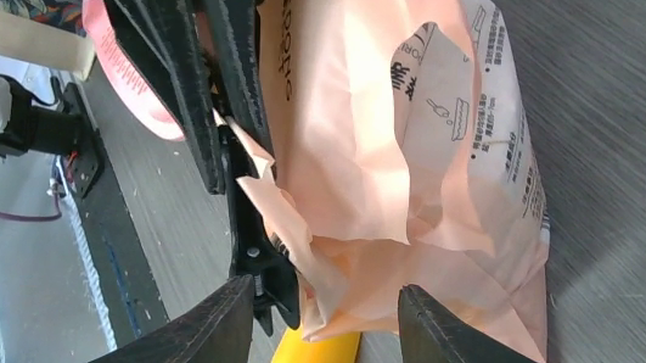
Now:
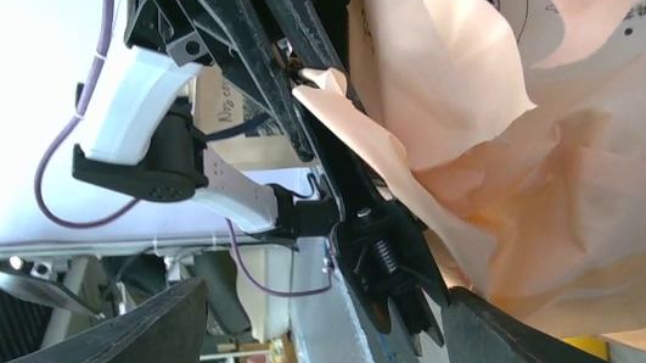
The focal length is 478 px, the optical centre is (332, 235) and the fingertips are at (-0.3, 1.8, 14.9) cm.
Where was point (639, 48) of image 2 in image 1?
[476, 172]
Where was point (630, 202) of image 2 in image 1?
[447, 270]
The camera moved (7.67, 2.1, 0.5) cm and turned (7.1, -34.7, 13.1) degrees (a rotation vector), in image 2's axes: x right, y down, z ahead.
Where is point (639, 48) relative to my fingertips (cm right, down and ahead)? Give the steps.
Same point in image 1: (476, 172)
Lens distortion: small
Without the rotation = (476, 172) rotated by (-7.1, 34.7, -13.1) degrees = (895, 126)
Shift in x = 895 - 639 = 256 px
Pixels from centre = 895 - 332 = 563 px
Depth = (focal length * move right - pixels from centre * move ahead) / shift = (478 * 7.67 - 563 * 0.5) / 256 = (3666.26 - 281.5) / 256 = 3384.76 / 256 = 13.2 cm
Right of the camera ~ 8.6 cm
Down from the camera ~ -5.3 cm
From the fingertips = (right, down, depth) - fingertips = (8.6, -5.3, 13.2) - (-0.3, 1.8, 14.9) = (8.9, -7.1, -1.7) cm
Between the fingers? no
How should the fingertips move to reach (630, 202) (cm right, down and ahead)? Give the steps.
Same point in image 1: (447, 270)
Lens distortion: small
Without the rotation = (447, 270) rotated by (-7.1, 34.7, -13.1) degrees = (889, 277)
Shift in x = 889 - 630 = 259 px
Pixels from centre = 889 - 332 = 557 px
Depth = (focal length * move right - pixels from centre * move ahead) / shift = (478 * 7.67 - 557 * 0.5) / 259 = (3666.26 - 278.5) / 259 = 3387.76 / 259 = 13.1 cm
Right of the camera = (x - centre x) * depth / focal length = (630 - 332) * 13.1 / 478 = 8.2 cm
Down from the camera = (y - centre y) * depth / focal length = (202 - 235) * 13.1 / 478 = -0.9 cm
From the fingertips = (right, down, depth) - fingertips = (8.2, -0.9, 13.1) - (-0.3, 1.8, 14.9) = (8.5, -2.7, -1.8) cm
Between the fingers? no
